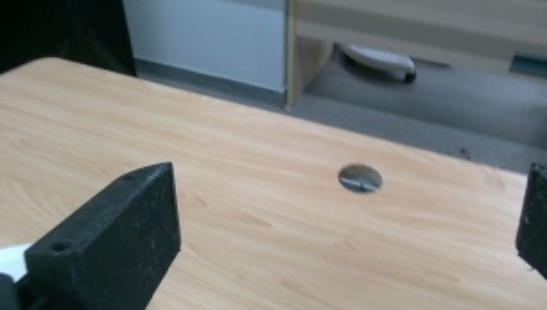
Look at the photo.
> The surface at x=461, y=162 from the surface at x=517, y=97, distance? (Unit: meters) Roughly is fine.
Around 1.67 m.
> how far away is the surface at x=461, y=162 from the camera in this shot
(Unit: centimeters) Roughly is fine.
It's about 45 cm away.
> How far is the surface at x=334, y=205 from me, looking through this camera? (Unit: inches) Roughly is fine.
That's 16 in.
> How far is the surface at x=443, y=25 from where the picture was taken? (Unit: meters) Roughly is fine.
Its depth is about 1.23 m.
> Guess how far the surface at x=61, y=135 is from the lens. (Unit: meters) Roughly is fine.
I'd estimate 0.50 m.
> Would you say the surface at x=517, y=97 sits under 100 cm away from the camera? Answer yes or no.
No.
